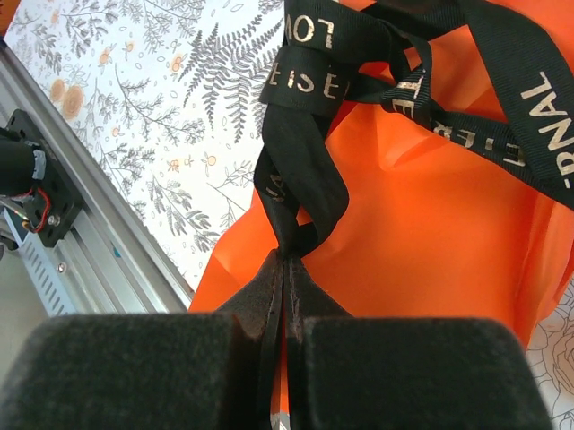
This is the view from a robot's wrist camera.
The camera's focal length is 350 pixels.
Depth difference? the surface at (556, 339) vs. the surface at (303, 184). ~1.2 inches
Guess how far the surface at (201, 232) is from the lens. ~11.2 inches
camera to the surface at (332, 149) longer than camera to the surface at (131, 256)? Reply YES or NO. NO
